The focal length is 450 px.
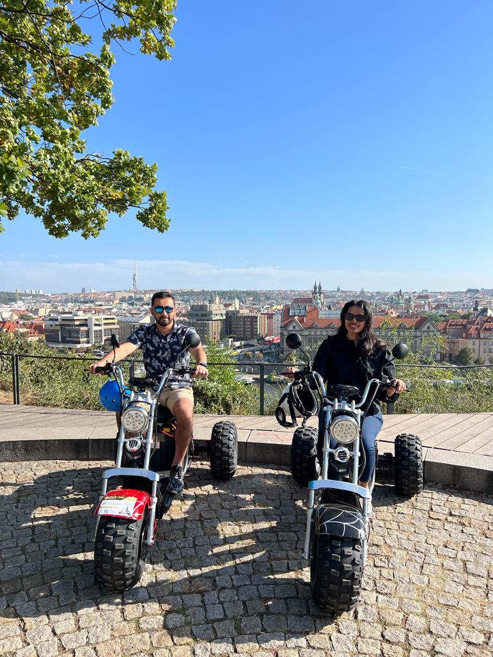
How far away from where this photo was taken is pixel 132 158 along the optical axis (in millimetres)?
8281

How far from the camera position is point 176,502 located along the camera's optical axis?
374 cm

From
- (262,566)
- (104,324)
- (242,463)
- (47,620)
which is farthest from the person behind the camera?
(104,324)

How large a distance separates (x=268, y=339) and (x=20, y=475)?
25175 mm

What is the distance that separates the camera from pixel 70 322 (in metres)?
29.3

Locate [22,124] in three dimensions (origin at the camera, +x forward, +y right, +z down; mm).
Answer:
(5766, -2886, -2637)

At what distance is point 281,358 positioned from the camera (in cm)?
944

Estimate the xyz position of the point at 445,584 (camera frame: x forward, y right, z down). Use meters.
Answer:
(2.69, 1.20, 1.54)

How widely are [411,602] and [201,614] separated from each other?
1.18 m

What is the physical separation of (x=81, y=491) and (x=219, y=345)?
16.1 ft

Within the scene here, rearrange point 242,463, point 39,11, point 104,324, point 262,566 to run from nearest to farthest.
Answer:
1. point 262,566
2. point 242,463
3. point 39,11
4. point 104,324

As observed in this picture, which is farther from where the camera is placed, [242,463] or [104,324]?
[104,324]

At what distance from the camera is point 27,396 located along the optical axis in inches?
307

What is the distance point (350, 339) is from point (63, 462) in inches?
129

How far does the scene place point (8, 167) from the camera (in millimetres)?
4051

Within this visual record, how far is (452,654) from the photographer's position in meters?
2.16

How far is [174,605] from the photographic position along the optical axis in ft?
8.20

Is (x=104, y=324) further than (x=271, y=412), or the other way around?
(x=104, y=324)

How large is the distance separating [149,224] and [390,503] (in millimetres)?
6735

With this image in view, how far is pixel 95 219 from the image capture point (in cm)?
803

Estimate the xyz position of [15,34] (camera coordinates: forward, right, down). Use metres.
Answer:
(6.25, -3.23, -4.12)

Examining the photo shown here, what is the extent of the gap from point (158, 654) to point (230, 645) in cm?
35
